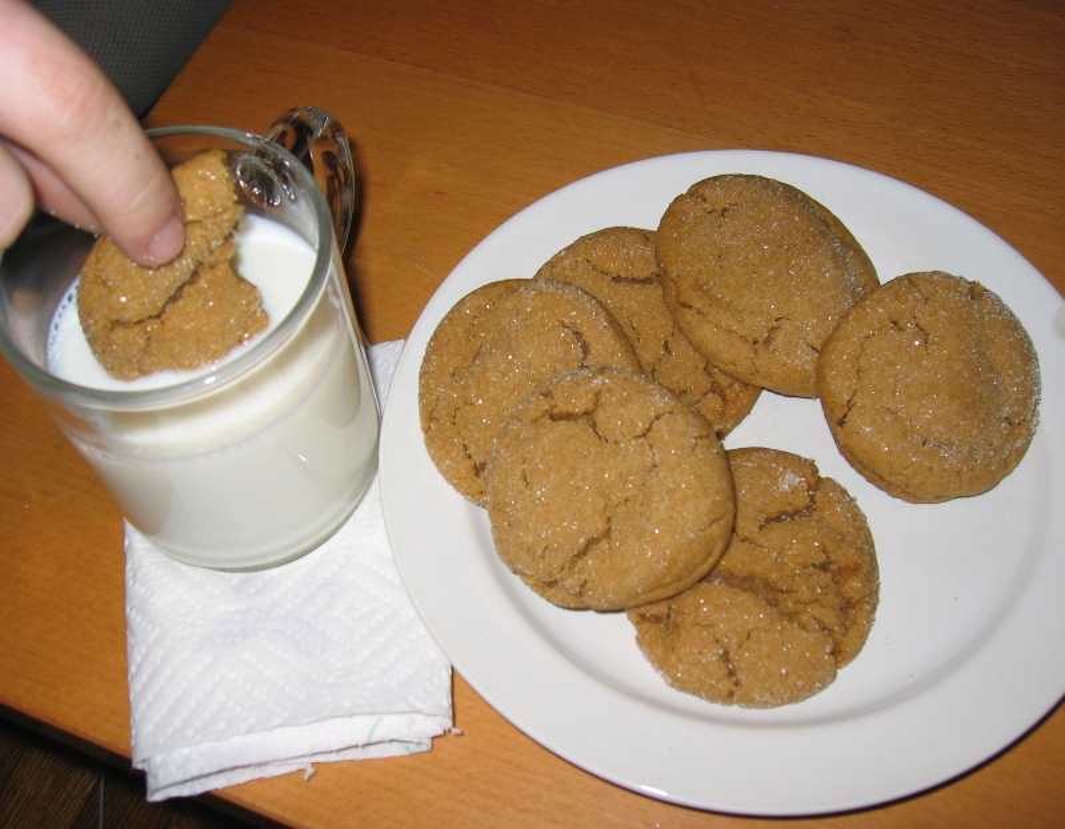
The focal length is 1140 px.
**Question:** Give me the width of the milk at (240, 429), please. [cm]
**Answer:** 8.4 centimetres

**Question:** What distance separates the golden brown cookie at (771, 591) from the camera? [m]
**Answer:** 0.336 metres

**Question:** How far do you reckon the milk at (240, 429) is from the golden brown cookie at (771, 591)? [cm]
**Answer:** 15.9 centimetres

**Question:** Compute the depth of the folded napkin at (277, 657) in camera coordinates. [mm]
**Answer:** 338 millimetres

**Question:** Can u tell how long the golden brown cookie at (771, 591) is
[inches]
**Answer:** 2.9 inches

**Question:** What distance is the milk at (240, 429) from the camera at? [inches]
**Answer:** 11.9 inches

